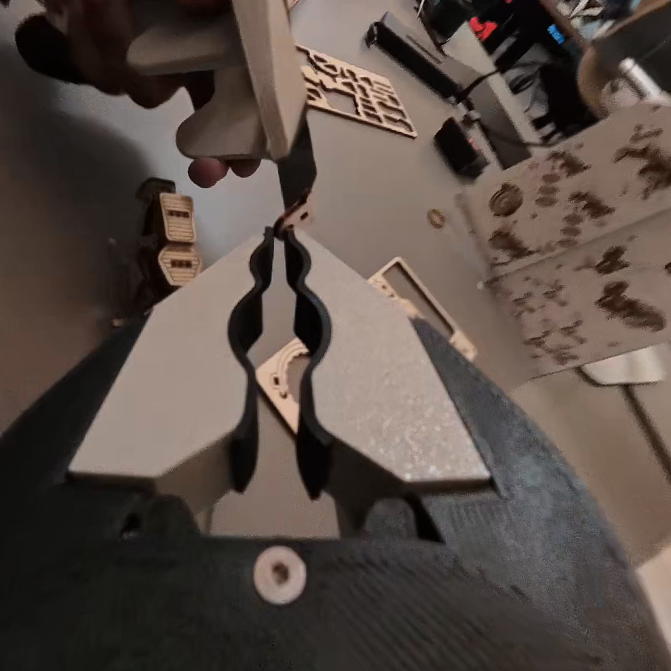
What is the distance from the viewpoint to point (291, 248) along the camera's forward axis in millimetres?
121

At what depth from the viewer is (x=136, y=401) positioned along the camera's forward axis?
0.243ft

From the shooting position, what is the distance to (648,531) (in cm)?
37.5

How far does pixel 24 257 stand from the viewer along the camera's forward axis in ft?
0.577

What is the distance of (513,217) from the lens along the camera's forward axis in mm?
387

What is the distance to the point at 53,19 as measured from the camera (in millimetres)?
172

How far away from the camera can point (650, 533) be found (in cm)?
37.6

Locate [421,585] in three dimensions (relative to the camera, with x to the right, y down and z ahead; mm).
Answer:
(9, 27, 56)

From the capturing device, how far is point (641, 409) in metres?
0.462

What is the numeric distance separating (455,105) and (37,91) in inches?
19.87

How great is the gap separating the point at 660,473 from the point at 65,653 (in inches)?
19.11

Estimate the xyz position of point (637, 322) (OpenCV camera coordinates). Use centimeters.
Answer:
(20.9, -1.5, 34.3)

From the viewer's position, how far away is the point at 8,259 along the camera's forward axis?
172 millimetres

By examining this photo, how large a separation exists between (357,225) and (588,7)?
2162 millimetres

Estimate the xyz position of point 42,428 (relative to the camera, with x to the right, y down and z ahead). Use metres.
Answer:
(-0.047, 0.014, 0.068)

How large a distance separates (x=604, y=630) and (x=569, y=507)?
1.4cm
